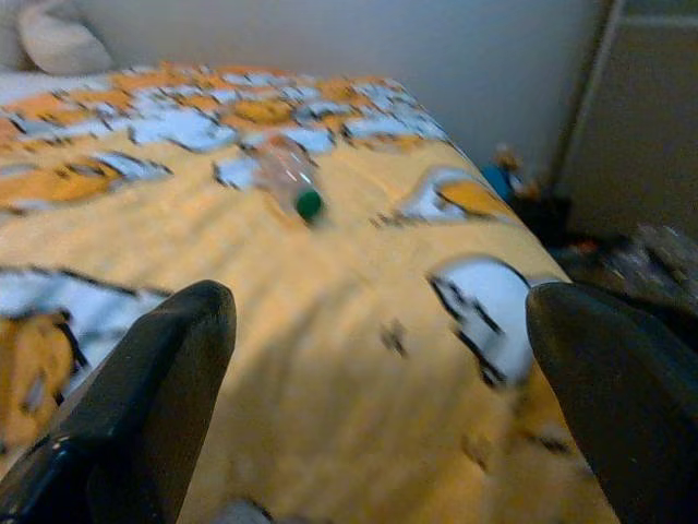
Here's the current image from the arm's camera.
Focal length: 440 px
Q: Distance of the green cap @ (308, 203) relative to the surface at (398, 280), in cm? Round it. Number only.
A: 12
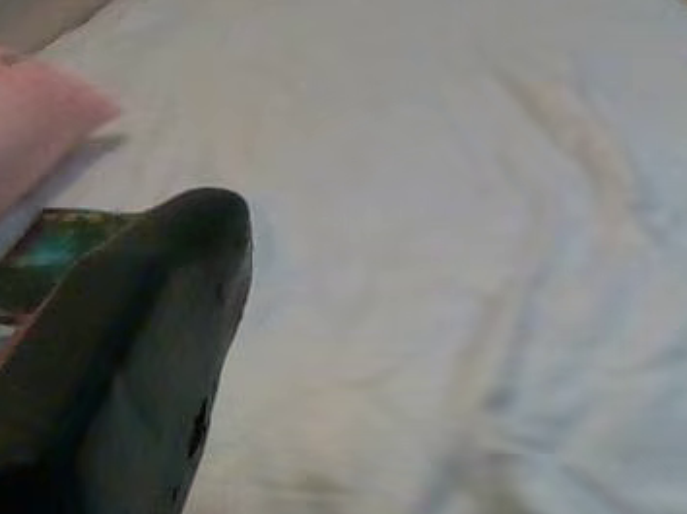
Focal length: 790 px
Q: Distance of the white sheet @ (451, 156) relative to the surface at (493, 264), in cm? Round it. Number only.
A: 16
